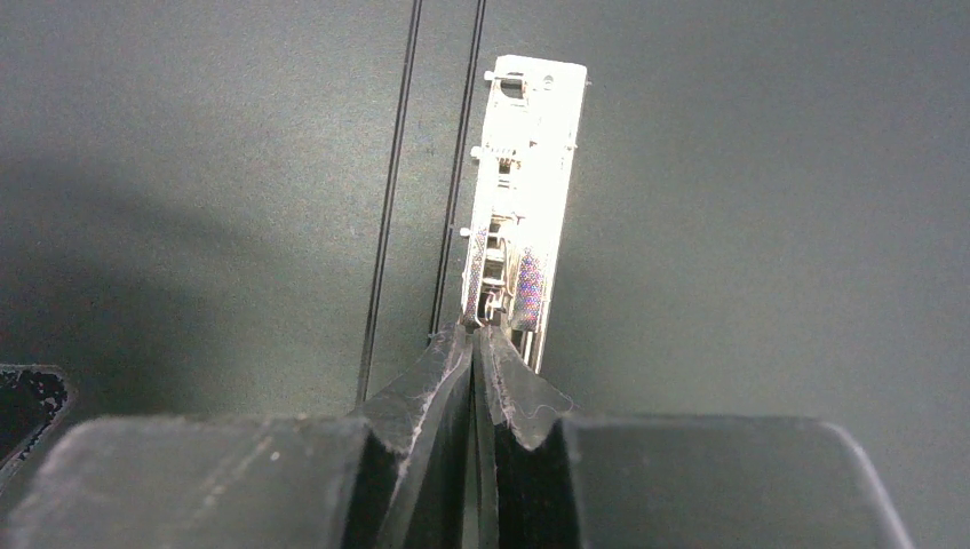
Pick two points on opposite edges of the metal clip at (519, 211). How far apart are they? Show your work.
Actual span ≈ 2.9 cm
Edge pixels: (473, 204), (564, 219)
Apparent span = √((564 − 473)² + (219 − 204)²) = 92 px
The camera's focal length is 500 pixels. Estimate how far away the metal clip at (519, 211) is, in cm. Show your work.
Distance = focal length × actual span ÷ apparent span = 500 × 2.9 ÷ 92 = 15.8 cm
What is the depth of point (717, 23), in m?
0.156
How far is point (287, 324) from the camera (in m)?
0.155
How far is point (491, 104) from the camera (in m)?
0.152
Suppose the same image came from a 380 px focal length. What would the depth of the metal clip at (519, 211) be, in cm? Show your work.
Distance = focal length × actual span ÷ apparent span = 380 × 2.9 ÷ 92 = 12.0 cm
